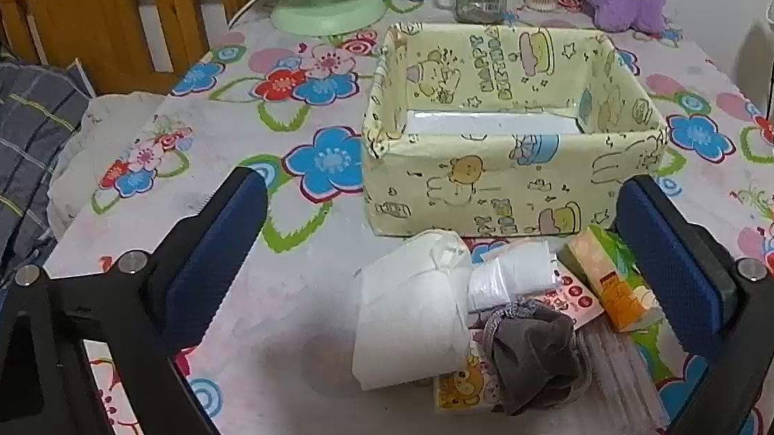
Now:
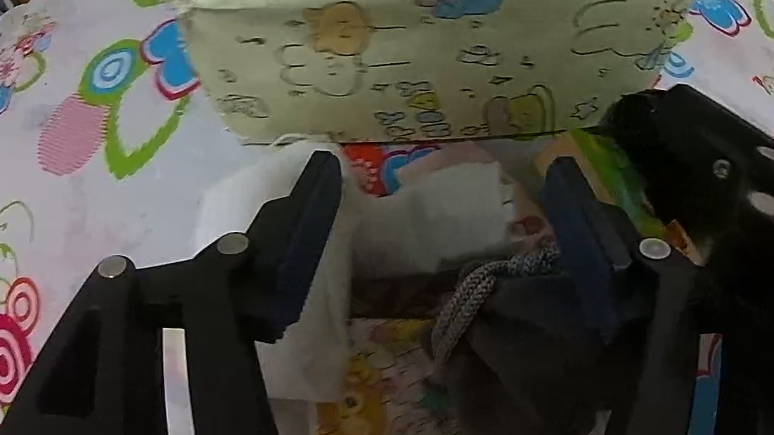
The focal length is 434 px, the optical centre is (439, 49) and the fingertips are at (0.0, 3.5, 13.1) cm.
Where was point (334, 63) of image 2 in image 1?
[459, 188]
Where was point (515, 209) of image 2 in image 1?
[558, 268]
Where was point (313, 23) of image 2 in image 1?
[453, 166]
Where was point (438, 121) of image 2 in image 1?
[510, 224]
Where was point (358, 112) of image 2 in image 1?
[464, 216]
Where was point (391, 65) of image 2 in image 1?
[490, 190]
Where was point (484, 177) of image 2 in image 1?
[542, 253]
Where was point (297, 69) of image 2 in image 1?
[436, 190]
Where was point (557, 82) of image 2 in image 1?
[582, 200]
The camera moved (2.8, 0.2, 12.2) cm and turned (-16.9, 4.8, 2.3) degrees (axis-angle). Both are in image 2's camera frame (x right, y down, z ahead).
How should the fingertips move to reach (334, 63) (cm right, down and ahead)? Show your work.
Same point in image 1: (459, 188)
Lens distortion: small
Without the rotation = (459, 188) rotated by (16.9, -4.8, -2.3) degrees = (425, 55)
Parallax in x = 425 − 334 = 91 px
Pixels from centre = 425 − 439 = -14 px
Depth = (focal length × move right − pixels from centre × move ahead) ÷ parallax = (434 × 2.8 − (-14) × 12.2) ÷ 91 = (1215.2 − (-170.8)) ÷ 91 = 1386 ÷ 91 = 15.2 cm
Right of the camera = (x − centre x) × depth ÷ focal length = (334 − 439) × 15.2 ÷ 434 = -3.7 cm
Down from the camera = (y − centre y) × depth ÷ focal length = (63 − 49) × 15.2 ÷ 434 = 0.5 cm
From the fingertips = (right, down, depth) − fingertips = (-3.7, 0.5, 15.2) − (0.0, 3.5, 13.1) = (-3.7, -3.0, 2.1) cm
Between the fingers? no
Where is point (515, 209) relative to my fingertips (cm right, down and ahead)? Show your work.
Same point in image 1: (558, 268)
Lens distortion: too large to triangulate
Depth ≈ 13.1 cm
Right of the camera ≈ 2.4 cm
Down from the camera ≈ 5.2 cm
From the fingertips = (right, down, depth) − fingertips = (2.4, 5.2, 13.1) − (0.0, 3.5, 13.1) = (2.4, 1.7, 0.0) cm
Between the fingers? maybe
